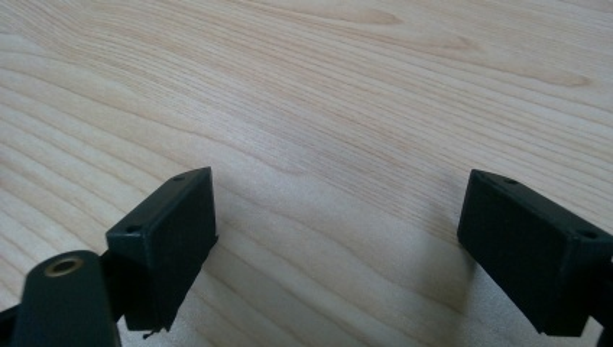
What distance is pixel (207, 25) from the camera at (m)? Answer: 0.149
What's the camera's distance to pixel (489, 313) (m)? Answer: 0.090
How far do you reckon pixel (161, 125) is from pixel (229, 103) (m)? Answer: 0.027
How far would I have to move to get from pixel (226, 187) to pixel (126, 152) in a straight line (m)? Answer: 0.041
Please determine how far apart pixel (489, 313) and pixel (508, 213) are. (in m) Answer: 0.037
